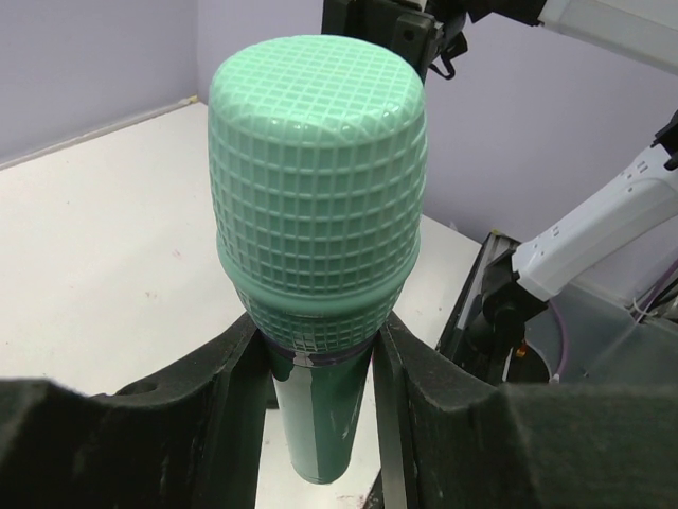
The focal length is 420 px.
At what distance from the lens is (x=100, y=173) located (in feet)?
2.266

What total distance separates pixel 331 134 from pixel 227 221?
0.028 meters

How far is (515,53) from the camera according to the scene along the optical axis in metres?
0.658

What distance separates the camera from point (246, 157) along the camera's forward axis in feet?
0.211

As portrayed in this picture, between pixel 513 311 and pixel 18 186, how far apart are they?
0.734 metres

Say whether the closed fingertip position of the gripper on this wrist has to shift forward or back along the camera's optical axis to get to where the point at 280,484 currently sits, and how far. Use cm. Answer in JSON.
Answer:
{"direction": "forward", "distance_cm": 26.6}

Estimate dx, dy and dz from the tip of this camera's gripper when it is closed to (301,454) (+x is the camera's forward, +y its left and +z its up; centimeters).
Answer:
(2.0, 1.0, -6.1)

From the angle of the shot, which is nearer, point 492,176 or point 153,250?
point 153,250

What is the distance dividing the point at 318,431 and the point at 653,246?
790 mm

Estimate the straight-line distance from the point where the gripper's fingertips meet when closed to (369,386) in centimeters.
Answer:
40.0

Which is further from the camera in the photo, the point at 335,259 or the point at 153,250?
the point at 153,250

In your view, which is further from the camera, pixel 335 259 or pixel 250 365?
pixel 250 365

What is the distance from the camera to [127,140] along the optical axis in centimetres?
77.8

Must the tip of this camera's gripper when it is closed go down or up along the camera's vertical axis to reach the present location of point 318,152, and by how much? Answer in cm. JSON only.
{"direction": "up", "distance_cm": 3.4}

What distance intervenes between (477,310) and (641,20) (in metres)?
0.428

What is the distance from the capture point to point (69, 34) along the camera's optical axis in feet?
2.161

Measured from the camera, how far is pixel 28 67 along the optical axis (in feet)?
2.062

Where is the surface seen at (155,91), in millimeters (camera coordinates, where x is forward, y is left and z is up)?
(872, 396, 356)

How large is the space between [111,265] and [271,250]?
0.571m

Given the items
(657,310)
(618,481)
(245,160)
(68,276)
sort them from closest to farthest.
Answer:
(618,481) → (245,160) → (68,276) → (657,310)

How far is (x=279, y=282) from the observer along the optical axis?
0.080m

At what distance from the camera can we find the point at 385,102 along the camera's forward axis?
63 millimetres

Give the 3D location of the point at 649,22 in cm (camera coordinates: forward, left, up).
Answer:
(31.7, -23.7, 18.2)

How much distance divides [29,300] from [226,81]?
1.843ft

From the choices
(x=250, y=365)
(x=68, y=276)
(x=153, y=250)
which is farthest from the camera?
(x=153, y=250)

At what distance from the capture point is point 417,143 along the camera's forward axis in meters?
0.070

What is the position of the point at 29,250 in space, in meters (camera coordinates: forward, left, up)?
(0.545, 0.415, 0.012)
